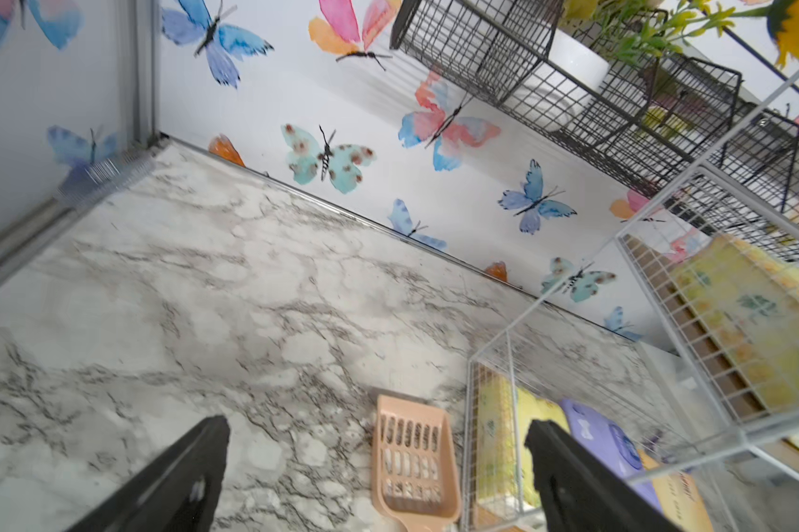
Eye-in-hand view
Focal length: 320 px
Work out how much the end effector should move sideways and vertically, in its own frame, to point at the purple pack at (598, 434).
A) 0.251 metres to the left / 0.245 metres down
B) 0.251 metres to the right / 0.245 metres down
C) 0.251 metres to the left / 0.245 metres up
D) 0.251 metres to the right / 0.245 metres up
B
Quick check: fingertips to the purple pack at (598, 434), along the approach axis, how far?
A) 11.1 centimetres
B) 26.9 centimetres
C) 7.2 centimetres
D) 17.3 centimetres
D
